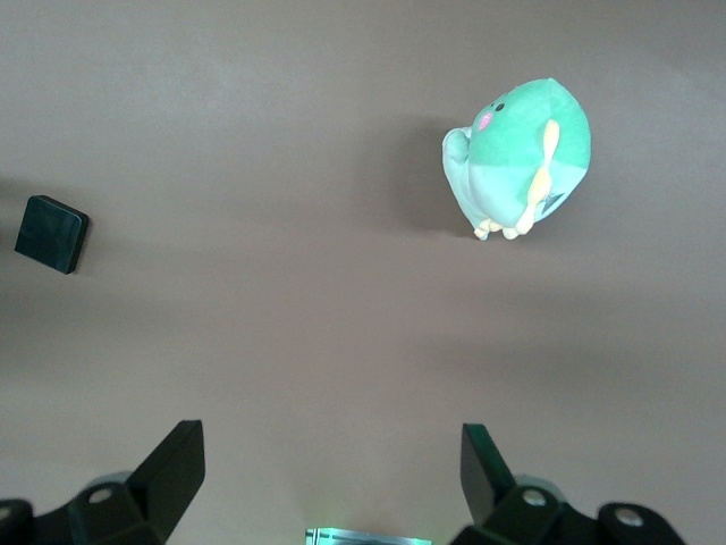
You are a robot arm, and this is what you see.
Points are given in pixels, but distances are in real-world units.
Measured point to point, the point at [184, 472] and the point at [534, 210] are 330 mm apart.
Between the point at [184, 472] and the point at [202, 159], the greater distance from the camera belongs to the point at [202, 159].
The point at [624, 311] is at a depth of 572 mm.
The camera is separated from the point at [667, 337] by 577 mm.
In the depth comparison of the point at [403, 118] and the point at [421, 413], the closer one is the point at [403, 118].
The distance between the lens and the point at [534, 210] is 371 mm.
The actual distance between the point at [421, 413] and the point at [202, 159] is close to 448 mm.
